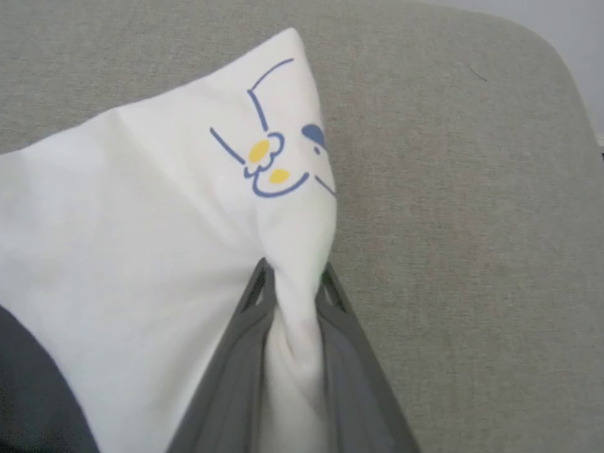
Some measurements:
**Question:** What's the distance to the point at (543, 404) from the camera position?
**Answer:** Around 16.9cm

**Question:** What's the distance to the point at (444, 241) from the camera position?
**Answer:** Around 18.5cm

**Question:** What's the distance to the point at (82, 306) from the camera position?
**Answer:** Around 13.8cm

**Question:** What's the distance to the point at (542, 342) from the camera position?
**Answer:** Around 17.9cm

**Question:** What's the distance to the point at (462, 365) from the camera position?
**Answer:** Around 16.5cm

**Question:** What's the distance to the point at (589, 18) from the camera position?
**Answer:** Around 37.6cm

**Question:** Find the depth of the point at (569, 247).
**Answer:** Around 20.3cm

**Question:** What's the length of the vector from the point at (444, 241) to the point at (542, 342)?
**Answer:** Around 8.0cm

